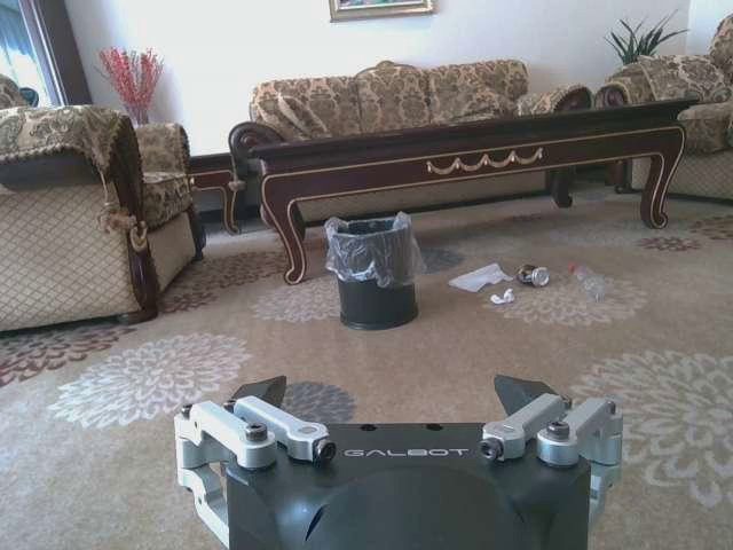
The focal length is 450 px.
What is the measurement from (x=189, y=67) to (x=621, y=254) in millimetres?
3168

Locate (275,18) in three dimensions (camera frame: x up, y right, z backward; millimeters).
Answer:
(1939, -686, -3307)

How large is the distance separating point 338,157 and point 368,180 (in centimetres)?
13.6

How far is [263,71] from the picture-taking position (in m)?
3.391

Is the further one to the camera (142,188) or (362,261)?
(142,188)

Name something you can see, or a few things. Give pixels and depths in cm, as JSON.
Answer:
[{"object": "crumpled white sheet", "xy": [481, 277], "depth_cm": 149.5}, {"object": "tiny white scrap", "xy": [502, 298], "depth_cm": 134.0}]

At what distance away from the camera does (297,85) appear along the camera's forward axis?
318.9 centimetres

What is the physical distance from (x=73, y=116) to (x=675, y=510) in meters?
1.510

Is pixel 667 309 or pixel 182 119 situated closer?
pixel 667 309

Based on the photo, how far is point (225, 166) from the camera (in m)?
2.750

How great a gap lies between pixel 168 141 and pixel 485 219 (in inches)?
64.68

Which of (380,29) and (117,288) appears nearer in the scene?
(117,288)

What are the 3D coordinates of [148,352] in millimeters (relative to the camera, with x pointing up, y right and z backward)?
(-196, -611, -1248)

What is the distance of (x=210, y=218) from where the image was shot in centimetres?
357.0

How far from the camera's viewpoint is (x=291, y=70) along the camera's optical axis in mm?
3418

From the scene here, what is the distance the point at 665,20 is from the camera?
3719 mm

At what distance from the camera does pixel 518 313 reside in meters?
1.227

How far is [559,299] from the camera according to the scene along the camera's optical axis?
1.282 m
